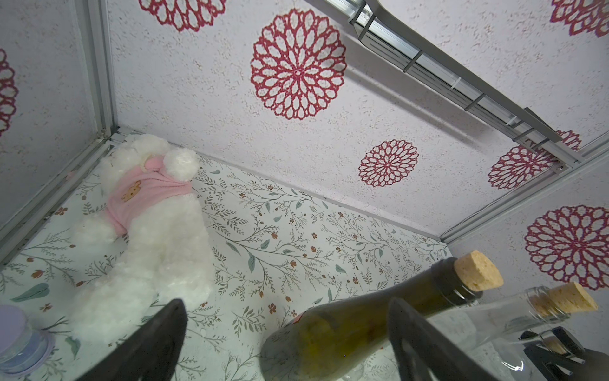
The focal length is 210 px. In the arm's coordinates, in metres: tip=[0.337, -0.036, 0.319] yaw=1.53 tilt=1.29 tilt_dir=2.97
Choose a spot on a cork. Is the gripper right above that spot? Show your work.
Cork: pixel (476, 271)
Spot straight below the gripper: below the image
Offset right in the image ≈ 0.117 m
Offset up in the image ≈ 0.027 m
Image right, in the arm's axes = (cos(yaw), sin(yaw)) = (cos(1.53), sin(1.53)) = (0.041, 0.999)
Image up, in the arm's axes = (-sin(yaw), cos(yaw)) = (-0.999, 0.041)
Move = offset right · image right + offset up · image up = 0.117 · (0.041, 0.999) + 0.027 · (-0.999, 0.041) = (-0.022, 0.118) m
Target = tip + move = (0.337, -0.036) + (-0.022, 0.118) = (0.315, 0.082) m
Distance to move = √((-0.022)² + 0.118²) = 0.120 m
Lined up (within 0.02 m)? 0.120 ≥ 0.02, so no
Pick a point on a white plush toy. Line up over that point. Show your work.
White plush toy: pixel (153, 208)
Spot straight below the gripper: below the image
Offset right in the image ≈ -0.126 m
Offset up in the image ≈ 0.175 m
Image right, in the arm's axes = (cos(yaw), sin(yaw)) = (cos(1.53), sin(1.53)) = (0.041, 0.999)
Image up, in the arm's axes = (-sin(yaw), cos(yaw)) = (-0.999, 0.041)
Move = offset right · image right + offset up · image up = -0.126 · (0.041, 0.999) + 0.175 · (-0.999, 0.041) = (-0.180, -0.119) m
Target = tip + move = (0.337, -0.036) + (-0.180, -0.119) = (0.157, -0.155) m
Distance to move = √((-0.180)² + (-0.119)²) = 0.216 m
Lined up already (within 0.02 m)? 0.216 ≥ 0.02, so no
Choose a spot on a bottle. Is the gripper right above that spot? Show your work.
Bottle: pixel (339, 331)
Spot straight below the gripper: below the image
Offset right in the image ≈ 0.105 m
Offset up in the image ≈ 0.025 m
Image right, in the arm's axes = (cos(yaw), sin(yaw)) = (cos(1.53), sin(1.53)) = (0.041, 0.999)
Image up, in the arm's axes = (-sin(yaw), cos(yaw)) = (-0.999, 0.041)
Move = offset right · image right + offset up · image up = 0.105 · (0.041, 0.999) + 0.025 · (-0.999, 0.041) = (-0.021, 0.106) m
Target = tip + move = (0.337, -0.036) + (-0.021, 0.106) = (0.316, 0.070) m
Distance to move = √((-0.021)² + 0.106²) = 0.108 m
Lined up (within 0.02 m)? 0.108 ≥ 0.02, so no
